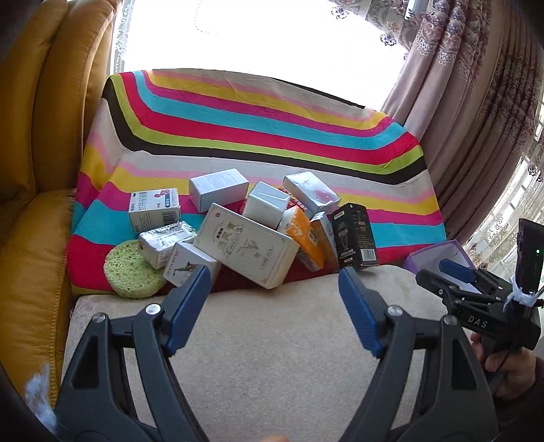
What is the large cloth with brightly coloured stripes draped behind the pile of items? It looks like a striped blanket.
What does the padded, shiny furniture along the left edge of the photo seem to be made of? It seems to be made of leather or a leather-like material.
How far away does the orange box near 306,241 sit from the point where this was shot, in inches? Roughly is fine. It's roughly 10 inches from the lens.
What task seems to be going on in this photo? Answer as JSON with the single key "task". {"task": "picking up small boxes from a pile with hand-held grippers"}
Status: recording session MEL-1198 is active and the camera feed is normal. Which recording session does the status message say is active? The active recording session is MEL-1198.
